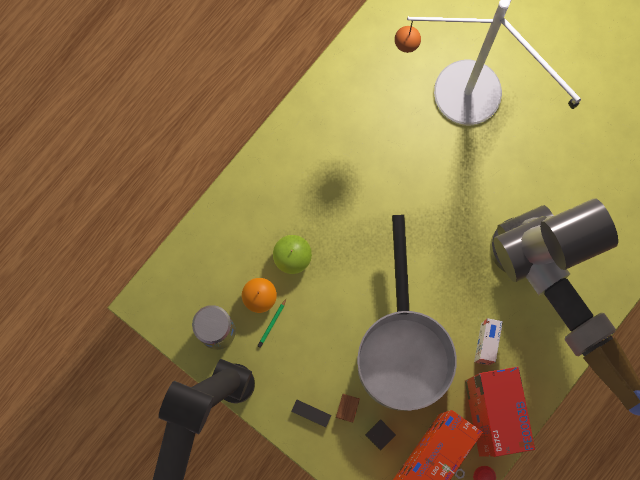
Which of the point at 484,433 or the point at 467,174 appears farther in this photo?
the point at 467,174

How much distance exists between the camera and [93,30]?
301.8cm

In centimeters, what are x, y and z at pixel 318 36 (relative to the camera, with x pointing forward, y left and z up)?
(301.5, 0.4, 52.5)

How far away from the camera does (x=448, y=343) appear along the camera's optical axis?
2.04 metres

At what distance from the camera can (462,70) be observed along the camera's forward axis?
217.6cm

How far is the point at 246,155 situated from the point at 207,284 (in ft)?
0.82

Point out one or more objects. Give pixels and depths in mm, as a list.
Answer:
- block [311, 413]: 2063 mm
- pot [405, 347]: 2094 mm

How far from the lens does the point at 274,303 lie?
6.840ft

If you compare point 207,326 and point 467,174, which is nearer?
point 207,326

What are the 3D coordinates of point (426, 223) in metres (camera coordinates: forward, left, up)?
(2.138, -0.195, 0.030)

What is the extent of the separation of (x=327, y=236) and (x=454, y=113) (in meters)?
0.33

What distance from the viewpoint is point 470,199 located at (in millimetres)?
2147

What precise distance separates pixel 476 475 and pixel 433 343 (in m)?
0.24

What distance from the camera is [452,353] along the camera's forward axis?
2.02 metres

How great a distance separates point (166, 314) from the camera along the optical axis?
210.8 cm

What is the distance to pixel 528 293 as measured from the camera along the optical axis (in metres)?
2.12

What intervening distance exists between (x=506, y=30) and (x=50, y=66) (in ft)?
4.31

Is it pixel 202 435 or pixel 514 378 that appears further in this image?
pixel 202 435
